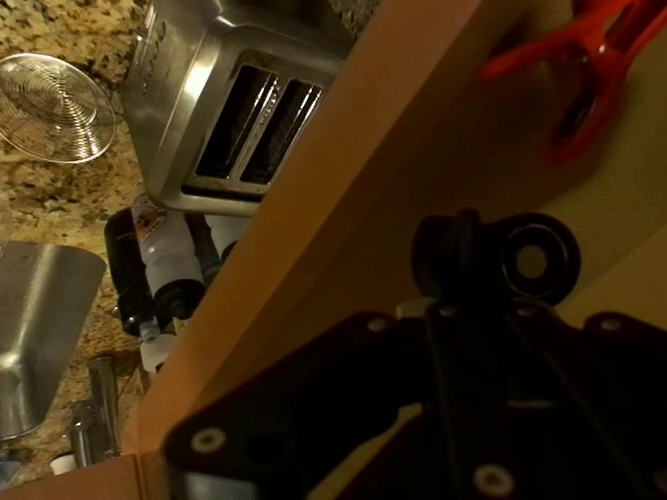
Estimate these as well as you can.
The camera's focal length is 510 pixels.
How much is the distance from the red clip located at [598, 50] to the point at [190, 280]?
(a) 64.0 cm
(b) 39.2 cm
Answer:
a
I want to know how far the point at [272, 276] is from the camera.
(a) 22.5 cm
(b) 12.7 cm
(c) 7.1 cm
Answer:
a
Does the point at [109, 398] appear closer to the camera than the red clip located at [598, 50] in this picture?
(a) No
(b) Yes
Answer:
a
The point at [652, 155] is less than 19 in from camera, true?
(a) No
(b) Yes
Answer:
b
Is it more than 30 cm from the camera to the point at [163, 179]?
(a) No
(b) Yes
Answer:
b
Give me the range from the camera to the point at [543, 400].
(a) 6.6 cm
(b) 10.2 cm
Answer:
b
